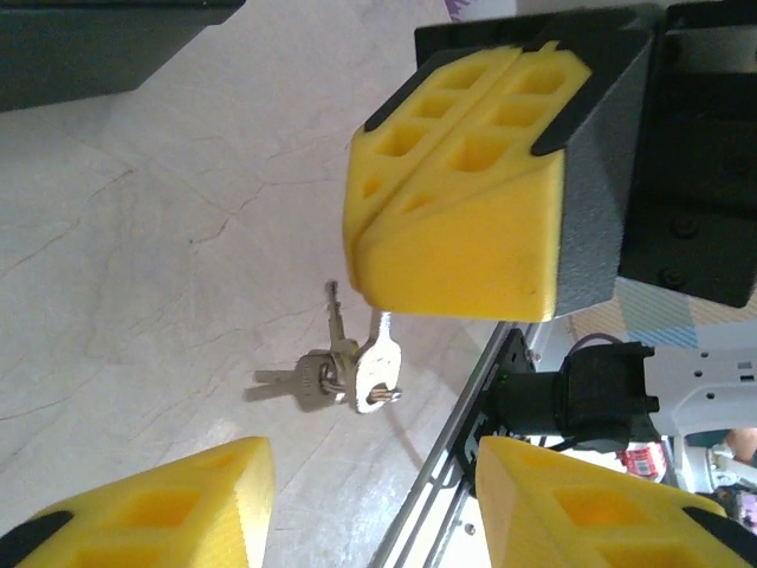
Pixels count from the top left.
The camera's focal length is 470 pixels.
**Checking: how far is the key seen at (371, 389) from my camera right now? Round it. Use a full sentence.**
The range from the camera to the key seen at (371, 389) is 5 inches.

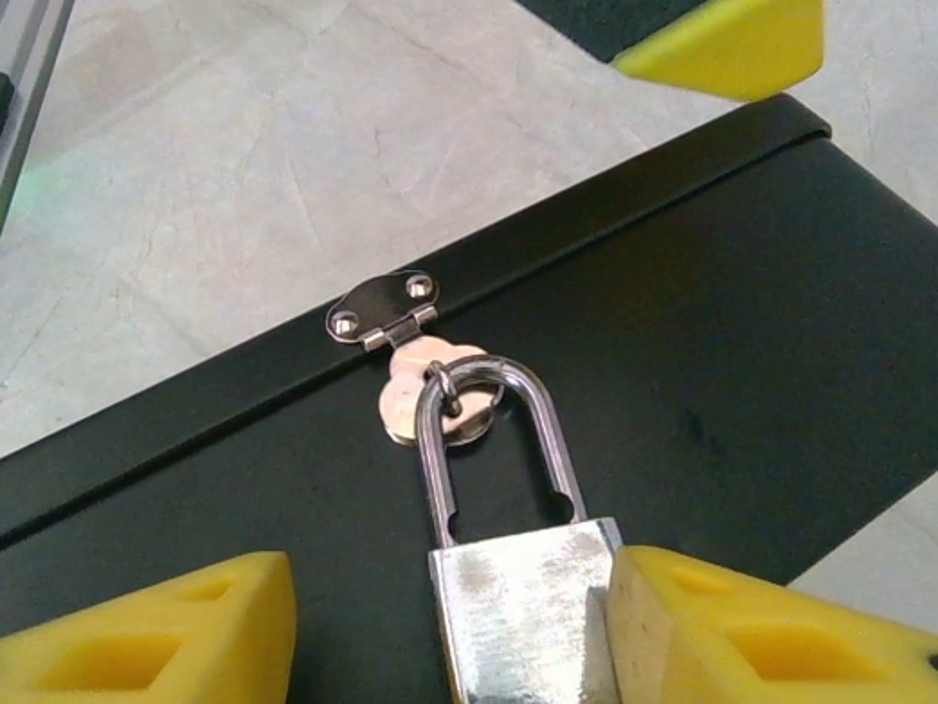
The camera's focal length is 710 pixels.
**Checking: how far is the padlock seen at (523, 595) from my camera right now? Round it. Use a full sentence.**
The range from the camera to the padlock seen at (523, 595) is 4 inches.

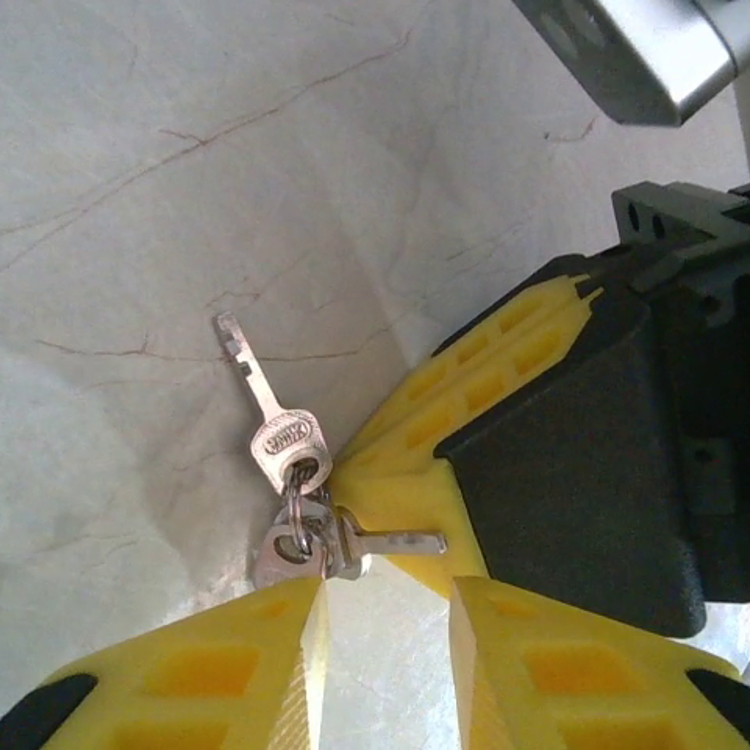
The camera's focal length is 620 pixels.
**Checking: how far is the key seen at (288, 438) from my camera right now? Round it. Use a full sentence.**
The range from the camera to the key seen at (288, 438) is 5 inches.

